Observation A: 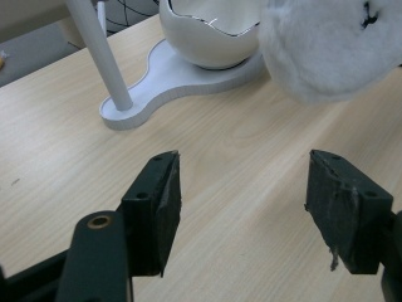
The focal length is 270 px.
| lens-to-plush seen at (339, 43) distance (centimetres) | 15.9 |
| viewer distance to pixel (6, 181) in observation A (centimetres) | 28.9 |
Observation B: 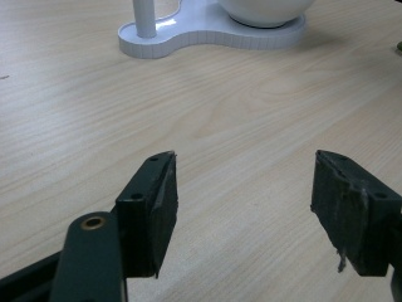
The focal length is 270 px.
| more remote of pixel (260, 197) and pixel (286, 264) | pixel (260, 197) |
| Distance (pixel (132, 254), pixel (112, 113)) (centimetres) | 16.7 |
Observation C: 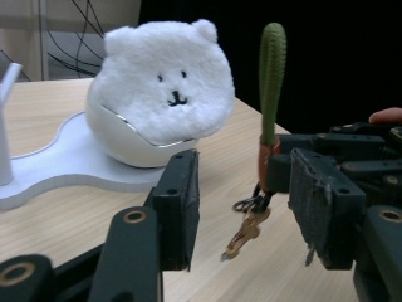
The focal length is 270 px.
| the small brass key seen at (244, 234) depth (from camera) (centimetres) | 20.1 |
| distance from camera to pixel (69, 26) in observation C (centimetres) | 154.8 |
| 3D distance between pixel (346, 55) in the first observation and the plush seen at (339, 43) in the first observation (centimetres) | 1.0 |
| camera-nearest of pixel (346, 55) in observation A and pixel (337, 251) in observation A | pixel (337, 251) in observation A |
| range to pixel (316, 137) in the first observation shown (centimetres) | 27.1 |
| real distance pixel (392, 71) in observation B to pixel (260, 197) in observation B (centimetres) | 25.3 |
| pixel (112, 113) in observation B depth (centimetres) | 22.1 |
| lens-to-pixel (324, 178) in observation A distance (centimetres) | 8.8 |
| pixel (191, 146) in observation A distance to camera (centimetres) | 28.6 |
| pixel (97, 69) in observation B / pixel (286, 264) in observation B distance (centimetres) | 23.1 |
